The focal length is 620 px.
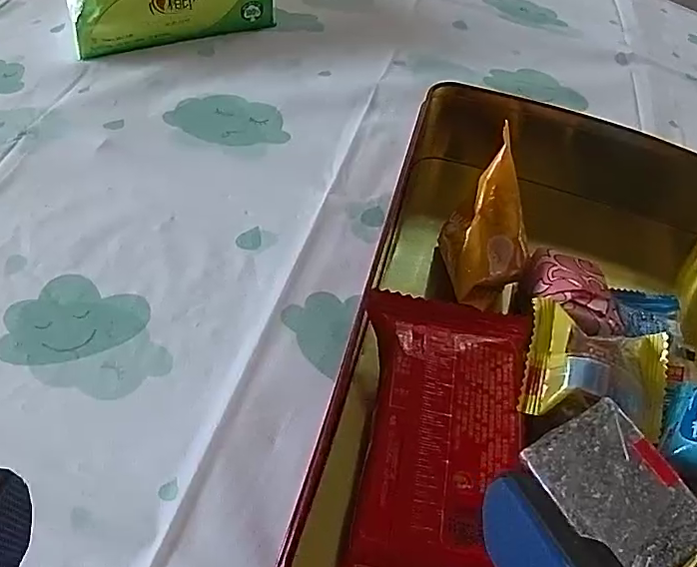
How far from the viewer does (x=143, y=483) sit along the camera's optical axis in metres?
0.201

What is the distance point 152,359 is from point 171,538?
0.073m

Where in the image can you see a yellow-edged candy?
[596,367]

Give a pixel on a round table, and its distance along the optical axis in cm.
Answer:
(102, 188), 29.0 cm

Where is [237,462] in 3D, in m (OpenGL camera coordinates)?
(-0.039, -0.064, -0.209)

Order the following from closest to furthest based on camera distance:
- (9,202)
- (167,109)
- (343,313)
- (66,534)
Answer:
(66,534) < (343,313) < (9,202) < (167,109)

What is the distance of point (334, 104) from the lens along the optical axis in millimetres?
342

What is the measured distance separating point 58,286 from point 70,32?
0.801 feet

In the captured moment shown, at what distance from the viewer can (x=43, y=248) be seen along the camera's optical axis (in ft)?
0.864

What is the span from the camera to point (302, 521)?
151 mm

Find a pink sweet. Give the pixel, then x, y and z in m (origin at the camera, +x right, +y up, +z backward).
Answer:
(566, 278), at (0.085, 0.003, -0.228)

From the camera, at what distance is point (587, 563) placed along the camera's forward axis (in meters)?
0.083

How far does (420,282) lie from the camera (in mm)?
265

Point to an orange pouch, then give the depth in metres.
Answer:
[486, 228], 0.232 metres

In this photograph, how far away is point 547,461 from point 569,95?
0.277 meters

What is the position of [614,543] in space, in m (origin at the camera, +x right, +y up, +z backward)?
(0.079, -0.073, -0.155)

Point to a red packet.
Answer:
(436, 448)

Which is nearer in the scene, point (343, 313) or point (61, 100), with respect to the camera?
point (343, 313)

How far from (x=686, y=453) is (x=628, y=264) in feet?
0.420

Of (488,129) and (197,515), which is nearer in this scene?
(197,515)

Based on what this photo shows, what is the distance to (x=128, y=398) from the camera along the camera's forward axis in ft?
0.725

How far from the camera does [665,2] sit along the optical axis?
1.678 ft
